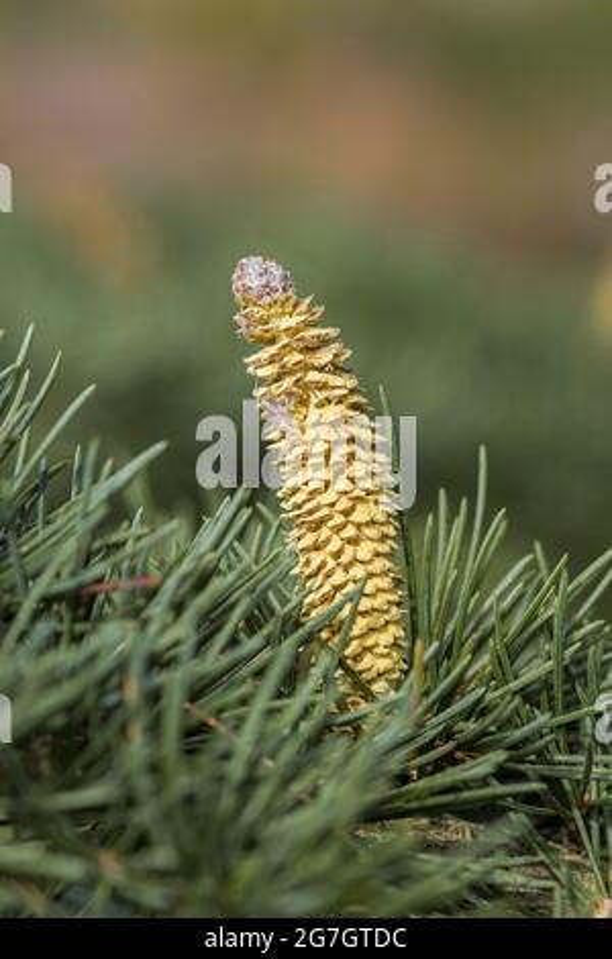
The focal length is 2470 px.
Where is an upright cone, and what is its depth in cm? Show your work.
Position in the image: (327, 470)
Edges: (262, 258), (388, 690)
Apparent size = √((388 − 262)² + (690 − 258)²) = 450 px
Real size ≈ 5.0 cm
Depth = focal length × real size ÷ apparent size = 2470 × 5.0 ÷ 450 = 27.4 cm
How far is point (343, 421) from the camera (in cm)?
27.4
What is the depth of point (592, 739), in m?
0.262
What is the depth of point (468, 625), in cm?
28.6
